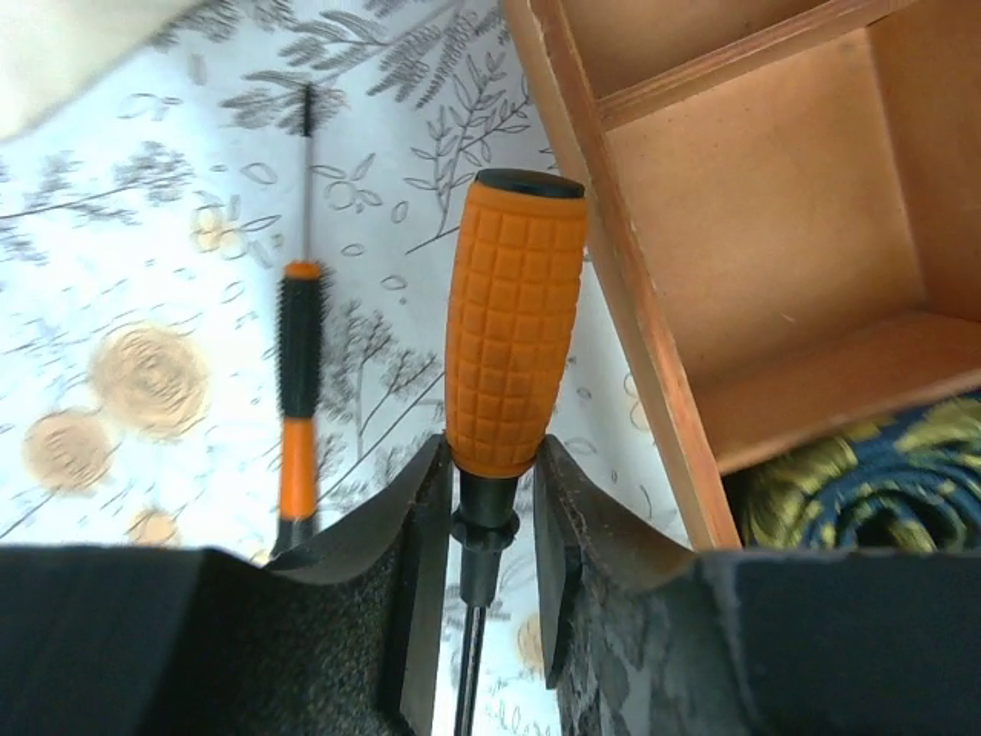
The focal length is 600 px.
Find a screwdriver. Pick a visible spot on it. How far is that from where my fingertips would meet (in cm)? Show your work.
Where the fingertips would meet: at (493, 450), depth: about 14.9 cm
Screwdriver: at (301, 287), depth: about 17.0 cm
Forward = object depth - fingertip depth = 17.0 - 14.9 = 2.1 cm
Right of the fingertips: about -5.5 cm
Down from the fingertips: about -4.3 cm
Distance = sqrt(forward^2 + right^2 + down^2) = sqrt(2.1^2 + (-5.5)^2 + (-4.3)^2) = 7.3 cm
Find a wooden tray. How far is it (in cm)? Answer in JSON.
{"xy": [774, 152], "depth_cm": 16.4}
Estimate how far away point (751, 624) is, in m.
0.032
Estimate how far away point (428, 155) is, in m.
0.170
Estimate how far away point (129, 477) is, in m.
0.197
